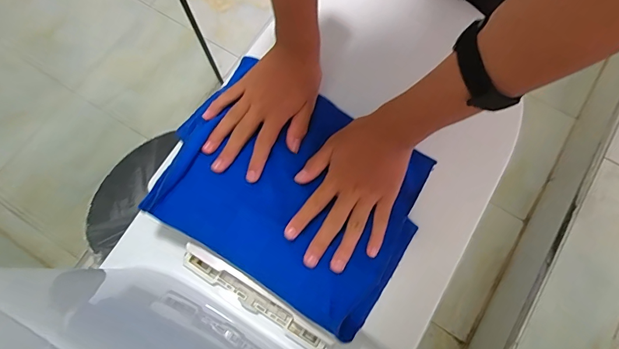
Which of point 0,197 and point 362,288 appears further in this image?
point 0,197

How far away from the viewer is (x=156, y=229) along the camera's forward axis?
1.698ft

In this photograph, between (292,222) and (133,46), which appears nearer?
(292,222)

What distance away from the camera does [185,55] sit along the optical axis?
3.270 ft

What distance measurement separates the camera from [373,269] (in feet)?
1.390

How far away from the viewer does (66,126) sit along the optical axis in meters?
0.967

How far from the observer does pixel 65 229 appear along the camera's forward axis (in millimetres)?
909

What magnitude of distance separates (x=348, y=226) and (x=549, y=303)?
48.9 cm

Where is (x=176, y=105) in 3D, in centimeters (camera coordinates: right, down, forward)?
(-32.2, -16.8, 96.8)

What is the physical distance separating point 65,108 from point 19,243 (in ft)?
1.132

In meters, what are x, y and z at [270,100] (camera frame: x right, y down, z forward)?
(-0.045, -0.085, 0.456)

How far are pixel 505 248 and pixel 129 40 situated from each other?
1061 millimetres

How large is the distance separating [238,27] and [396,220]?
0.831 m

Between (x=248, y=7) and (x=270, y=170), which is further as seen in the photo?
(x=248, y=7)

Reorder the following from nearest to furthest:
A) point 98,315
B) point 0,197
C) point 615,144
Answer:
1. point 98,315
2. point 615,144
3. point 0,197

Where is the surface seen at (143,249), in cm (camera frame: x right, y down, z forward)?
(-21.3, 9.6, 51.0)

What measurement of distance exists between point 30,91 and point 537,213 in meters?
1.297

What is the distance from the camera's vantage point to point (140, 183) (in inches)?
29.04

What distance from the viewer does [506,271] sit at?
2.760ft

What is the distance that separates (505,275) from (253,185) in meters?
0.648

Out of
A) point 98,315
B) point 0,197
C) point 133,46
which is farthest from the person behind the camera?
point 133,46

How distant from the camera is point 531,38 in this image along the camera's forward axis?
268mm

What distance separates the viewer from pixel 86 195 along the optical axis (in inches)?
36.52
